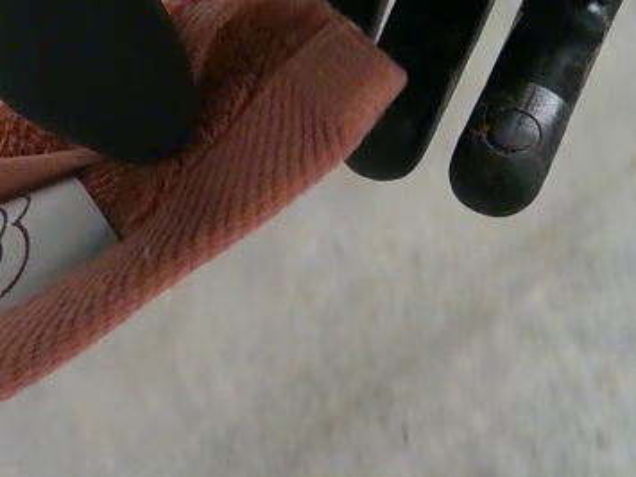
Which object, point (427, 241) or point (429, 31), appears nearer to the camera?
point (429, 31)

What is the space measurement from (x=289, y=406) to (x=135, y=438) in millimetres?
179

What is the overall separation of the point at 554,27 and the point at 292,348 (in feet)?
2.28

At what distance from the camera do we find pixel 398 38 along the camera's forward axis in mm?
135

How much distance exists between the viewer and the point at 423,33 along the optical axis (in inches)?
5.24

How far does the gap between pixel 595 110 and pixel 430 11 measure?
77.2 cm

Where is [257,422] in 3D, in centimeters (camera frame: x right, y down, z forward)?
(-6.6, 19.8, 77.3)

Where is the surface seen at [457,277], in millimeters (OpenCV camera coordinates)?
(153, 41, 790)

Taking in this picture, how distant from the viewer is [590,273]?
2.508ft

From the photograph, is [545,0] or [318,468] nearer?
[545,0]

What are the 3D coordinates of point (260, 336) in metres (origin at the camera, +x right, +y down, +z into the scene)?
(-0.066, 0.110, 0.808)

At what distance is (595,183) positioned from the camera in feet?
2.63

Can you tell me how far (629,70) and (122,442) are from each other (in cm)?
73.0

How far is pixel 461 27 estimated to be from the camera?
13.4 cm

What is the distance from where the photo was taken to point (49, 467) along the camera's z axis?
799 millimetres

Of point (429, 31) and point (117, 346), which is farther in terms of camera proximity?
point (117, 346)

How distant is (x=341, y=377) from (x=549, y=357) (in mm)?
215

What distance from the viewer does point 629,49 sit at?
0.86m

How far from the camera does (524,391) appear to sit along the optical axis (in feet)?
2.40

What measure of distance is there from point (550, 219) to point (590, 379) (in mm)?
176

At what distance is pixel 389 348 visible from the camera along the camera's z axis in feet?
2.54
